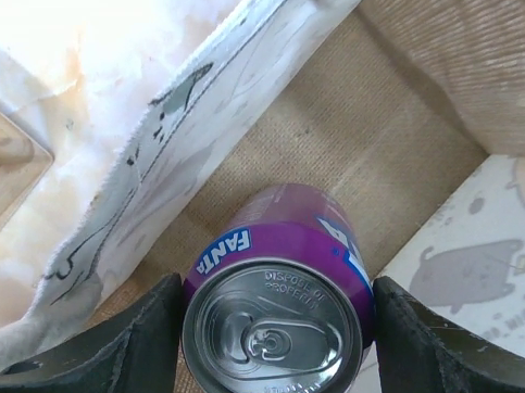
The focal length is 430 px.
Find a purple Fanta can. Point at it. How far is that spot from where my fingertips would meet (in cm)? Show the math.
Where the fingertips would meet: at (280, 288), depth ≈ 14.9 cm
Purple Fanta can: at (278, 325), depth ≈ 12.2 cm
Forward = object depth - fingertip depth = 12.2 - 14.9 = -2.7 cm
Right of the fingertips ≈ -0.1 cm
Down from the fingertips ≈ 0.7 cm
Total distance = sqrt(forward^2 + right^2 + down^2) = sqrt((-2.7)^2 + (-0.1)^2 + 0.7^2) = 2.8 cm
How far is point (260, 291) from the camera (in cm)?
12.0
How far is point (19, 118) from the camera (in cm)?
23.9
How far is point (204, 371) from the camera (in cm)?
12.6
